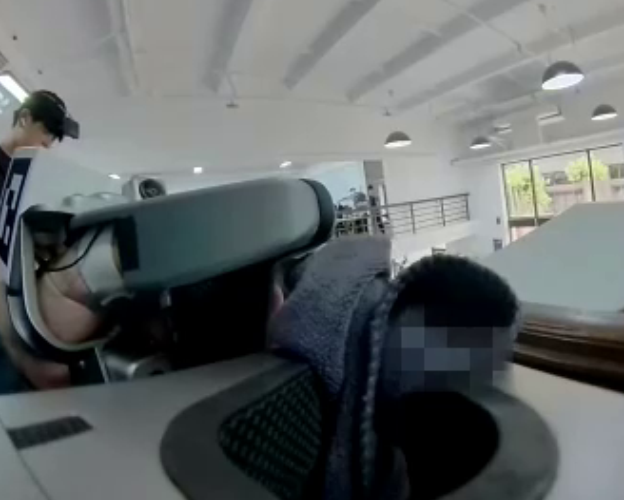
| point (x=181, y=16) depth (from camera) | 9 feet |
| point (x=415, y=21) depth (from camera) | 10 feet |
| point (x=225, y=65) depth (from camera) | 12 feet |
